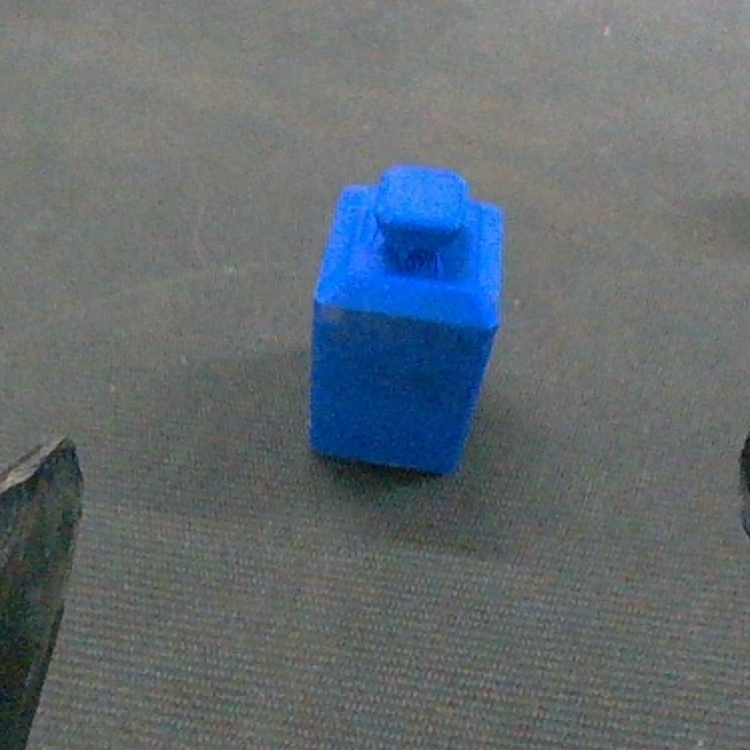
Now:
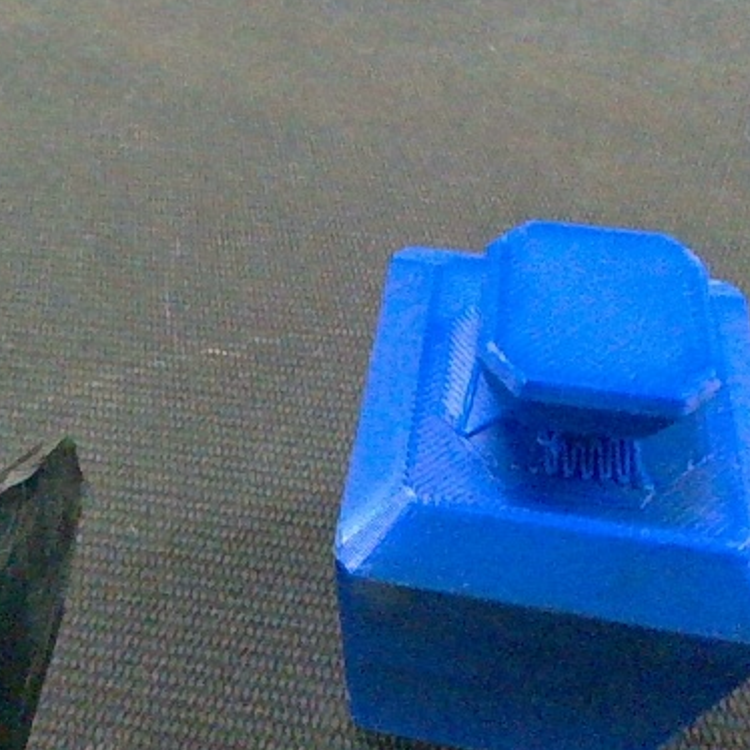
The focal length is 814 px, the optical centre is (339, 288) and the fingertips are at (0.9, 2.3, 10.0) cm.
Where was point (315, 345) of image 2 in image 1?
[292, 269]
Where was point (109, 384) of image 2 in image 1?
[162, 285]
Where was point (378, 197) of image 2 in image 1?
[334, 184]
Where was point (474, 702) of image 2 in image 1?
[372, 403]
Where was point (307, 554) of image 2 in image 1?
[286, 375]
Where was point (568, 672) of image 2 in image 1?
[411, 366]
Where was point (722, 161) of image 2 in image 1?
[554, 175]
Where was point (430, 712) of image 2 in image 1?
[352, 418]
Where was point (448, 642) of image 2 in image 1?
[361, 350]
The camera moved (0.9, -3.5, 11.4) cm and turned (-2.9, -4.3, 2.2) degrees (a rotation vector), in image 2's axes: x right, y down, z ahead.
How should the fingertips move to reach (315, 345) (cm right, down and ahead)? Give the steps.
Match in image 1: (292, 269)
Lens distortion: small
Corrected for the turn = (292, 269) rotated by (2.9, 4.3, -2.2) degrees = (352, 228)
Shift in y = 228 - 345 = -117 px
Pixels from centre = 228 - 288 = -60 px
Depth = (focal length · move down - pixels from centre · move ahead) / shift = (814 · (-3.5) - (-60) · 11.4) / (-117) = (-2849 - (-684)) / (-117) = -2165 / (-117) = 18.5 cm
Right of the camera = (x - centre x) · depth / focal length = (315 - 339) · 18.5 / 814 = -0.5 cm
Down from the camera = (y - centre y) · depth / focal length = (345 - 288) · 18.5 / 814 = 1.3 cm
From the fingertips = (right, down, depth) - fingertips = (-0.5, 1.3, 18.5) - (0.9, 2.3, 10.0) = (-1.4, -1.0, 8.5) cm
Would the fingertips close on that exact spot? no
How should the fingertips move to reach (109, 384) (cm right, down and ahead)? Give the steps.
Match in image 1: (162, 285)
Lens distortion: small
Corrected for the turn = (162, 285) rotated by (2.9, 4.3, -2.2) degrees = (224, 250)
Shift in y = 250 - 384 = -134 px
Pixels from centre = 250 - 288 = -38 px
Depth = (focal length · move down - pixels from centre · move ahead) / shift = (814 · (-3.5) - (-38) · 11.4) / (-134) = (-2849 - (-433.2)) / (-134) = -2415.8 / (-134) = 18.0 cm
Right of the camera = (x - centre x) · depth / focal length = (109 - 339) · 18.0 / 814 = -5.1 cm
Down from the camera = (y - centre y) · depth / focal length = (384 - 288) · 18.0 / 814 = 2.1 cm
From the fingertips = (right, down, depth) - fingertips = (-5.1, 2.1, 18.0) - (0.9, 2.3, 10.0) = (-6.0, -0.2, 8.0) cm
Would the fingertips close on that exact spot? no
